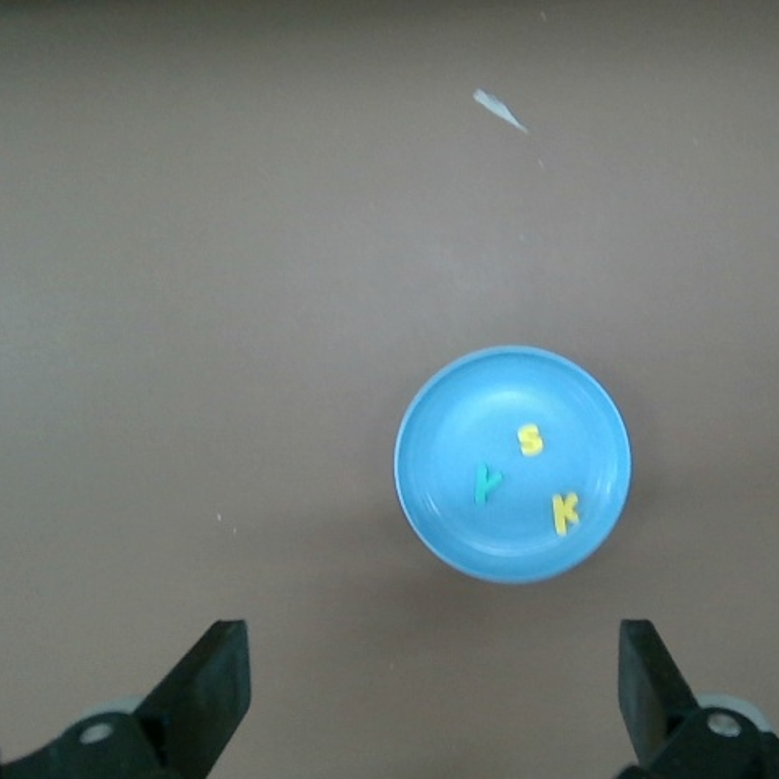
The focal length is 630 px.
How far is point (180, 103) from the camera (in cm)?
53.3
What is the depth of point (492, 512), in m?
0.547
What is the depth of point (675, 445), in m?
0.552
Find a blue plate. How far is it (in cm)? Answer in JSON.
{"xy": [512, 447], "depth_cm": 54.5}
